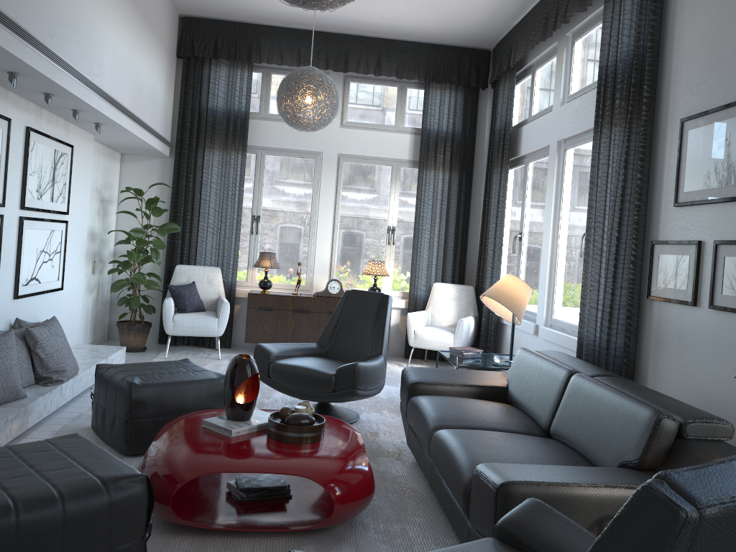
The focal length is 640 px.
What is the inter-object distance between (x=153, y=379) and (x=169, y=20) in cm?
401

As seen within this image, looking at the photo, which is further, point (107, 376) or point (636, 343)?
point (636, 343)

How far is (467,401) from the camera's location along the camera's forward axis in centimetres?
333

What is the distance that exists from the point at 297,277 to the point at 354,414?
8.84 feet

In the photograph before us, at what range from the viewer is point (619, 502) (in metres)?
1.99

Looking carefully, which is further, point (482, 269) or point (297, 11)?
point (482, 269)

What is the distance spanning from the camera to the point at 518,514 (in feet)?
5.77

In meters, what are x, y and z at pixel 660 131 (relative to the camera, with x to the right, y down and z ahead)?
(1.65, -0.67, 3.59)

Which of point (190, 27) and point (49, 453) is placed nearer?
point (49, 453)

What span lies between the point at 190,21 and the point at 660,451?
5.80 metres

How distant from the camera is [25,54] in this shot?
305cm

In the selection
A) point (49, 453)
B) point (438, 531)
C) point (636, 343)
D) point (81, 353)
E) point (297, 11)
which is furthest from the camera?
point (297, 11)

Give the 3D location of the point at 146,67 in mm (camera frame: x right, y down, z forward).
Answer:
(-1836, -1517, 5272)

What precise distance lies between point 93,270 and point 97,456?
406 centimetres

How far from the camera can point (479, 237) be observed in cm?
684

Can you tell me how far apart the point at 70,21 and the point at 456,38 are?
3940 mm

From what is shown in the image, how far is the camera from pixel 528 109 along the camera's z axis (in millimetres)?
5947

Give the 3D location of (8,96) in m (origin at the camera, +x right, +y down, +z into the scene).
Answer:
(-2.11, -0.90, 3.74)

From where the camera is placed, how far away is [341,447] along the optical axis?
264 cm

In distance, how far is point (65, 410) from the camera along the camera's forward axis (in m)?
3.87

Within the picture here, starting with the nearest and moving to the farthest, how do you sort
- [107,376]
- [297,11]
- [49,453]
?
[49,453] < [107,376] < [297,11]

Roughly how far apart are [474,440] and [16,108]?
3275mm

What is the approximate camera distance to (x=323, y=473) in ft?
7.90
